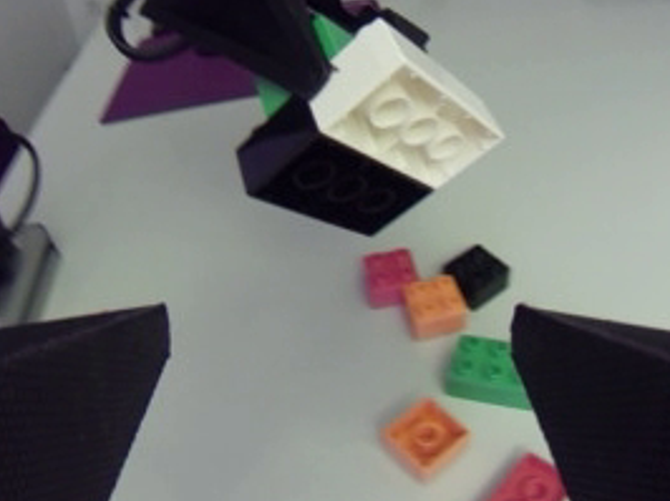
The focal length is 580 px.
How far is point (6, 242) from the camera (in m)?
0.36
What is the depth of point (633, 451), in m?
0.07
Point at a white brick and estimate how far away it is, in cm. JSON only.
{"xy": [411, 124], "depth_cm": 17.6}
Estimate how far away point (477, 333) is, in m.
0.33
